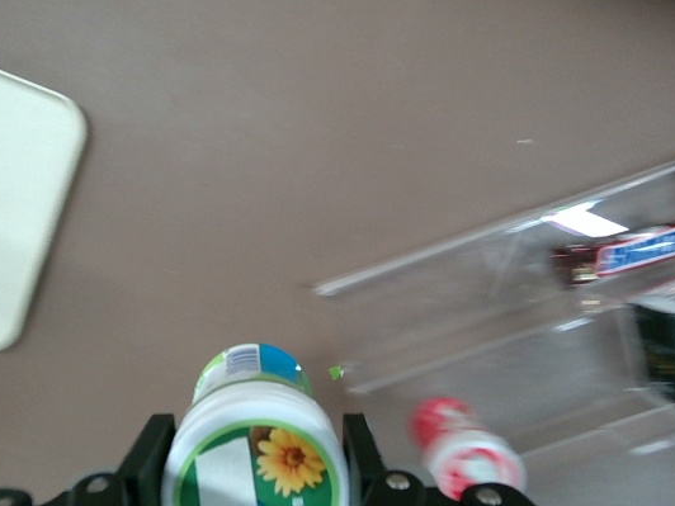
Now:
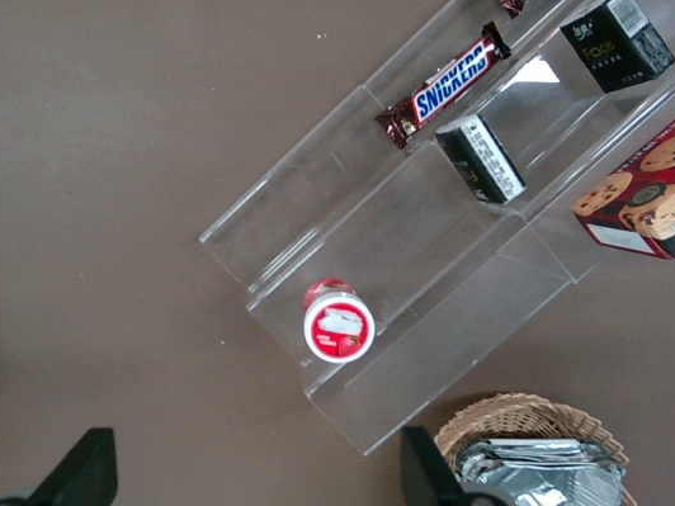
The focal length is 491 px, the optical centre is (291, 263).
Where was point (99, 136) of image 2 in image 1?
[259, 141]
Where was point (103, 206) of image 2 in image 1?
[229, 212]
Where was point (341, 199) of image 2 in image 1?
[475, 311]
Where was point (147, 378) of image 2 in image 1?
hidden
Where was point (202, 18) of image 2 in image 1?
[418, 72]
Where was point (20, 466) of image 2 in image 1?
[10, 441]
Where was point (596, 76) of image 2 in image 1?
out of view
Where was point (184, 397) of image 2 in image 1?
hidden
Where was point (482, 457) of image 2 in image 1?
out of view
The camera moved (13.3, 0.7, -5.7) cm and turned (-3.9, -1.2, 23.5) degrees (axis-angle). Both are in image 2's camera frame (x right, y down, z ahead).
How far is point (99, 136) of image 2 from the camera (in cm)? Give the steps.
In image 1: (259, 141)
Lens distortion: small
With the camera's turn undone = (259, 141) rotated by (3.9, 1.2, -23.5) degrees = (215, 127)
Disparity in x = 215 − 99 = 116 px
Pixels from centre = 215 − 291 = -76 px
Depth = (focal length × move right − pixels from centre × move ahead) / disparity = (491 × 13.3 − (-76) × (-5.7)) / 116 = (6530.3 − 433.2) / 116 = 6097.1 / 116 = 52.6 cm
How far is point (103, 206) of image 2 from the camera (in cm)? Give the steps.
In image 1: (229, 212)
Lens distortion: small
With the camera's turn undone = (229, 212) rotated by (3.9, 1.2, -23.5) degrees = (217, 206)
Disparity in x = 217 − 103 = 114 px
Pixels from centre = 217 − 291 = -74 px
Depth = (focal length × move right − pixels from centre × move ahead) / disparity = (491 × 13.3 − (-74) × (-5.7)) / 114 = (6530.3 − 421.8) / 114 = 6108.5 / 114 = 53.6 cm
